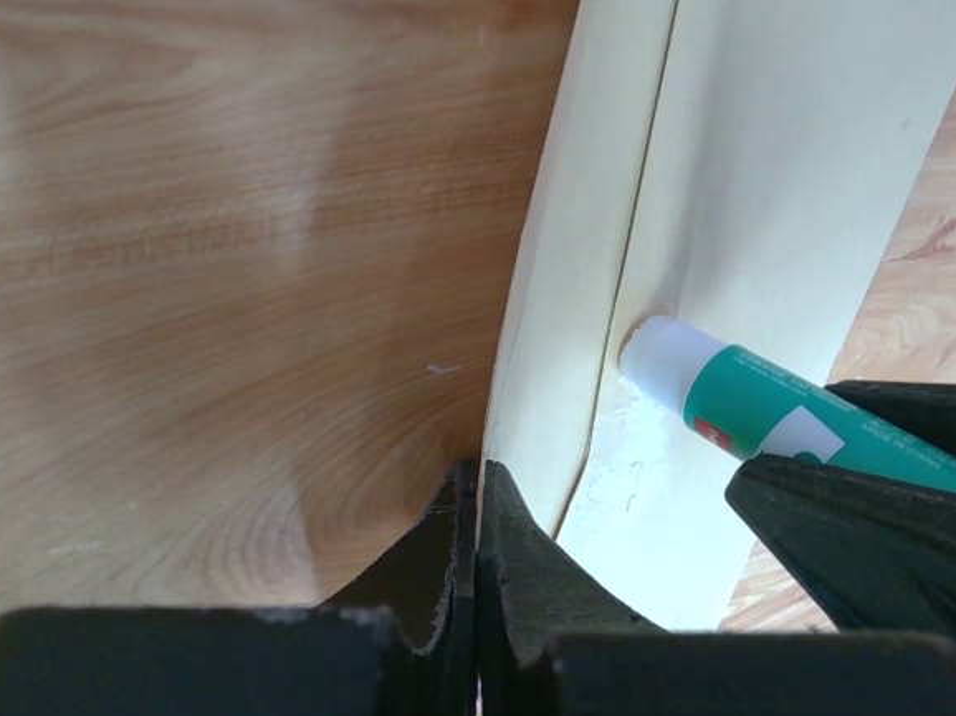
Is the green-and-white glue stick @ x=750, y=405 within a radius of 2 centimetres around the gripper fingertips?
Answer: No.
